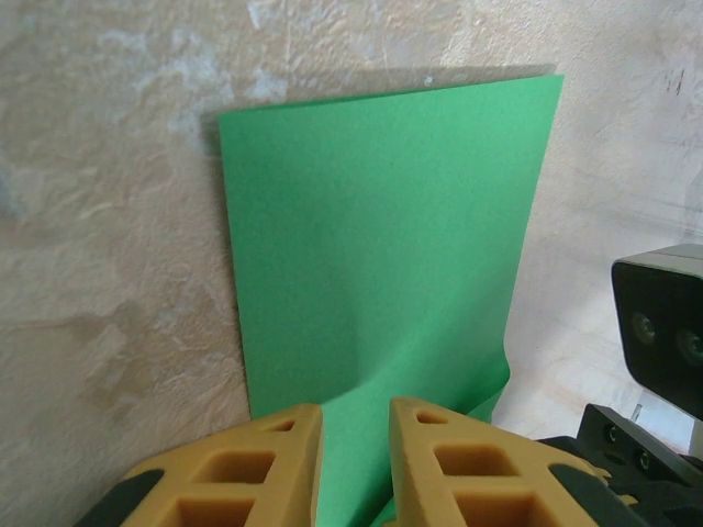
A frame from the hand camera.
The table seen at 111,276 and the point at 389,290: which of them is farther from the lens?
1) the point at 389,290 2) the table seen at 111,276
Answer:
1
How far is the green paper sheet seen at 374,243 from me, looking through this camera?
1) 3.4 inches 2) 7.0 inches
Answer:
1
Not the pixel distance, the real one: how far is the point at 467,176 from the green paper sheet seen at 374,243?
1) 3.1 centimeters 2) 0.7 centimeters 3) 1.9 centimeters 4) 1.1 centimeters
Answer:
1
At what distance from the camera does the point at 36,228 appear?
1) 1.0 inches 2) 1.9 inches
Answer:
2
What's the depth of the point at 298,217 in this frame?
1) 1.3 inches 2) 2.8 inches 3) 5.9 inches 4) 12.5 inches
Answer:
2
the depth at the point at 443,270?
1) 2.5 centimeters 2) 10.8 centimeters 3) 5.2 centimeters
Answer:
2
